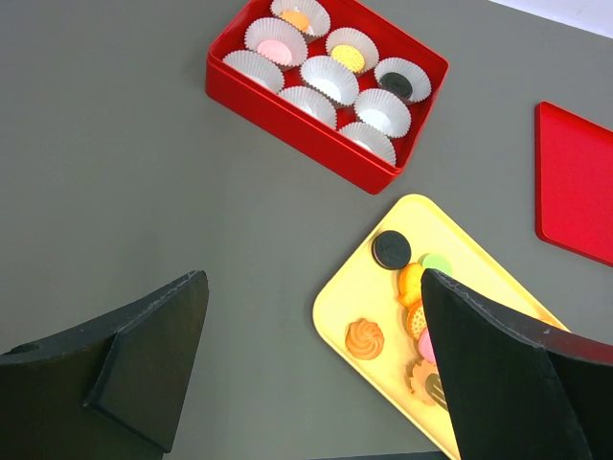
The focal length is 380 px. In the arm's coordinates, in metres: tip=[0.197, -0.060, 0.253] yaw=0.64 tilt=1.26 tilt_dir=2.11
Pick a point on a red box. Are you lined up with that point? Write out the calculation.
Red box: at (278, 118)
Where the gripper would land if lowered straight down: (244, 335)
Error right in the picture: about 0.018 m
Error up in the picture: about 0.230 m
Picture right, in the arm's axes = (cos(yaw), sin(yaw)) = (cos(0.64), sin(0.64)) = (0.802, 0.597)
Picture up, in the arm's axes = (-sin(yaw), cos(yaw)) = (-0.597, 0.802)
Move = error right * picture right + error up * picture up = 0.018 * (0.802, 0.597) + 0.230 * (-0.597, 0.802) = (-0.123, 0.195) m
New position = tip + move = (0.197, -0.060) + (-0.123, 0.195) = (0.074, 0.135) m
Length of the move = sqrt((-0.123)^2 + 0.195^2) = 0.231 m
Lined up (within 0.02 m)? 0.231 >= 0.02, so no
